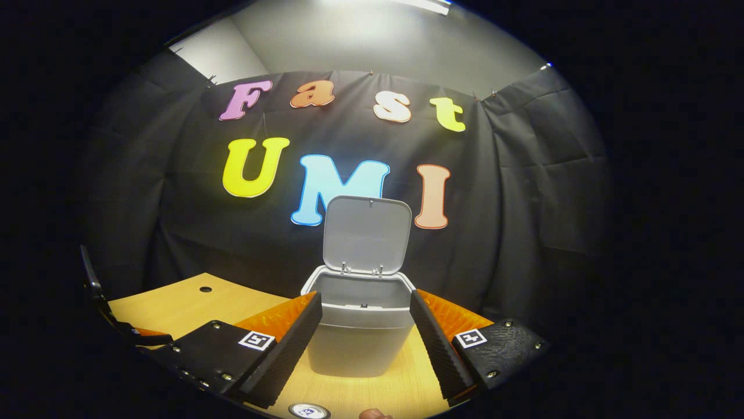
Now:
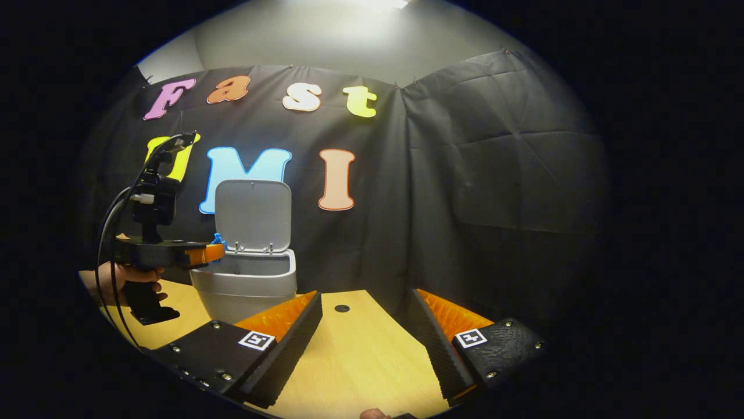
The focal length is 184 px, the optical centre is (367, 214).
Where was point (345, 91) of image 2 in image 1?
[432, 102]
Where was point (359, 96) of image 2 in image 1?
[446, 109]
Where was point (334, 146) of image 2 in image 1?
[430, 161]
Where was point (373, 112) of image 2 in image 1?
[462, 126]
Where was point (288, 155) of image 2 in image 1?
[386, 168]
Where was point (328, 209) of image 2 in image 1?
[423, 228]
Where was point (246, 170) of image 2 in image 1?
[343, 181]
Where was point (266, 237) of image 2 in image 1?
[378, 259]
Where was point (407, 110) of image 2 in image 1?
[492, 125]
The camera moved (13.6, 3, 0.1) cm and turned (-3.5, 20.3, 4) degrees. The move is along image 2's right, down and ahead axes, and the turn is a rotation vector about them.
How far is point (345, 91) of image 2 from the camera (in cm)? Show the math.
Match in image 1: (432, 102)
Lens distortion: too large to triangulate
Depth by eye ≈ 79.5 cm
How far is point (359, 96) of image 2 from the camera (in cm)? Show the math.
Match in image 1: (446, 109)
Lens distortion: too large to triangulate
Depth by eye ≈ 83.6 cm
